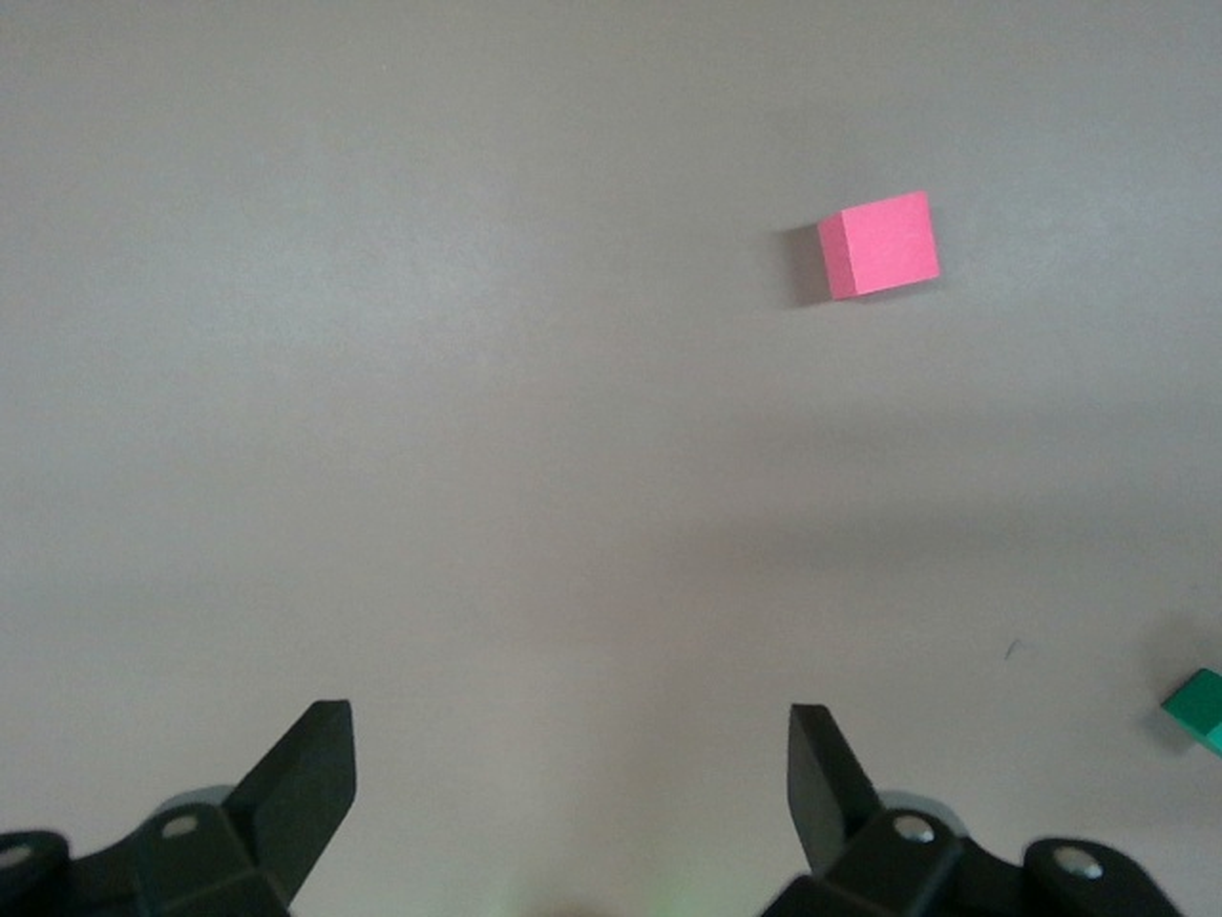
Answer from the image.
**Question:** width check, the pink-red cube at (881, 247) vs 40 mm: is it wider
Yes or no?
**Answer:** yes

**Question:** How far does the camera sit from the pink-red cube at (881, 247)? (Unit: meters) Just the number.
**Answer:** 0.507

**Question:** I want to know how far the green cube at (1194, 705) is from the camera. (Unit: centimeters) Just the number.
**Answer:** 60.9

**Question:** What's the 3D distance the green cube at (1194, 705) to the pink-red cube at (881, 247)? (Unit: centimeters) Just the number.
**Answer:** 47.0

